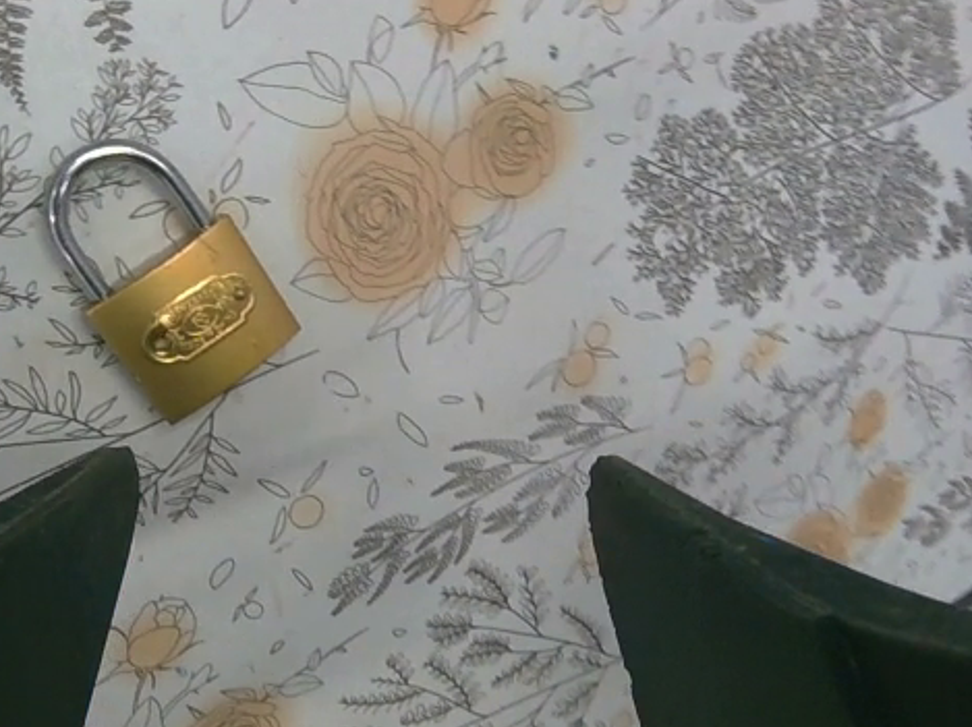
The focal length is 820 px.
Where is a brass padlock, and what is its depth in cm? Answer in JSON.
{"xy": [191, 326], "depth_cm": 17.2}
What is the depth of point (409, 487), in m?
0.219
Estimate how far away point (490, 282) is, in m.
0.216
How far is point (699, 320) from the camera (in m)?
0.252
